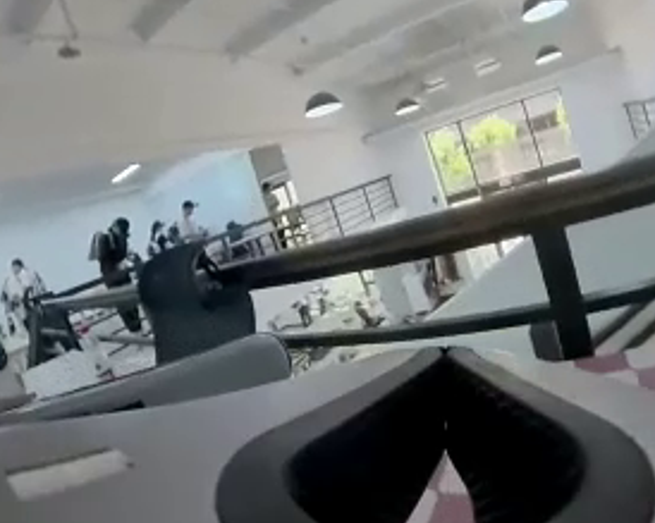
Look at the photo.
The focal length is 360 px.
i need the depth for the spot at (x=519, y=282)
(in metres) It's 1.856 m away.
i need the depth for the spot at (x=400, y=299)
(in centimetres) Approximately 593.5 cm.
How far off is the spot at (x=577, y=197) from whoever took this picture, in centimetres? Close to 47.4 cm.
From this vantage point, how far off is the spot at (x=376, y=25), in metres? Estimated at 4.369 m.
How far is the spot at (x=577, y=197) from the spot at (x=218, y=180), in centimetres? approx 532.1 cm
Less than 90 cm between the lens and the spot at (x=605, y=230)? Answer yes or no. No
